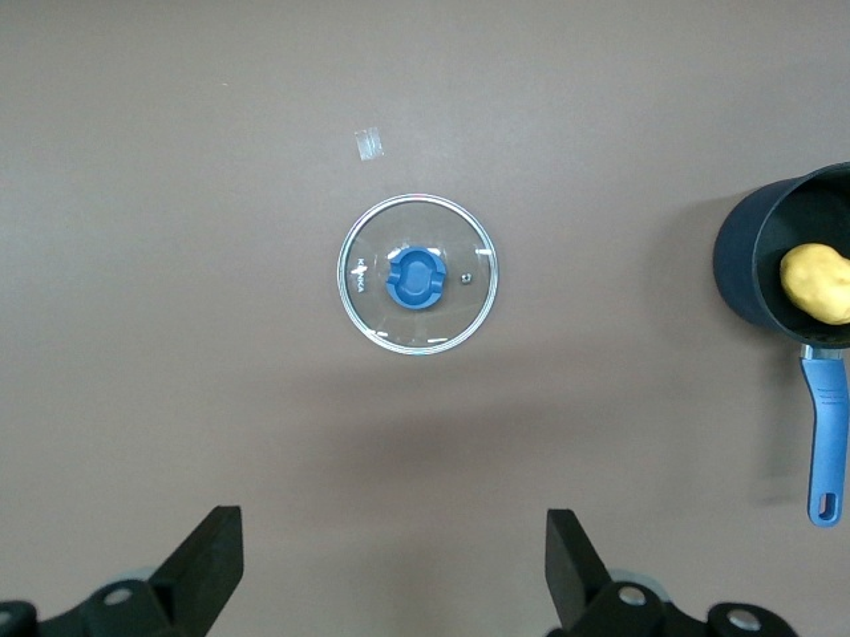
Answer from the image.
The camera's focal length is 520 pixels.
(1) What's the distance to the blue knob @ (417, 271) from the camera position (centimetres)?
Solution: About 51.0 cm.
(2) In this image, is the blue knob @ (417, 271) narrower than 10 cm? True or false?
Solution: True.
